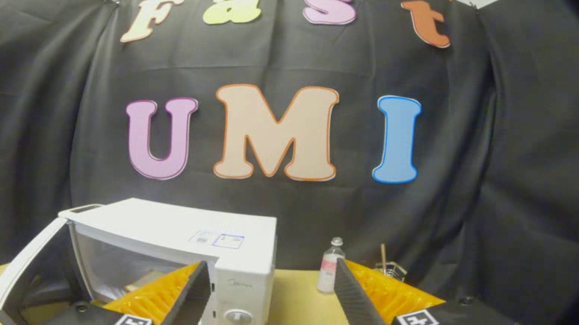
The depth of point (x=101, y=279) is 0.360 metres.
Relative to the camera, point (x=140, y=151) sits at a depth of 0.711 metres.
The z-distance from the camera to point (x=120, y=38) is 0.704 metres.
Between point (x=90, y=273) and point (x=318, y=113), the greater distance from the camera belongs to point (x=318, y=113).
The camera's distance to point (x=302, y=57) comes out to 0.690 metres.
